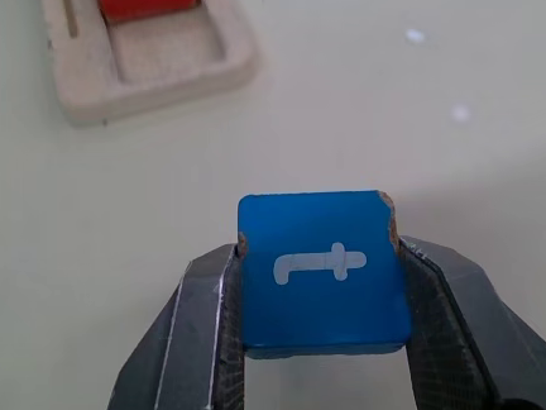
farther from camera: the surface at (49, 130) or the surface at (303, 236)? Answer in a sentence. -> It would be the surface at (49, 130).
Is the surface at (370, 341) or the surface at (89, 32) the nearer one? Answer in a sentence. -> It looks like the surface at (370, 341) is nearer.
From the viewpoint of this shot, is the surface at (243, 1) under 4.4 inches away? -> No
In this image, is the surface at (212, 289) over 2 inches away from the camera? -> Yes
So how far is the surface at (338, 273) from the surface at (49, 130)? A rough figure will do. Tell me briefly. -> Approximately 4 inches.
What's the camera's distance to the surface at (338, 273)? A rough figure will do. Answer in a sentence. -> The camera is 4 inches from the surface at (338, 273).
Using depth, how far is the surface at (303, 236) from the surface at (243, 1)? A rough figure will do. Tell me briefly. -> Just about 5 inches.
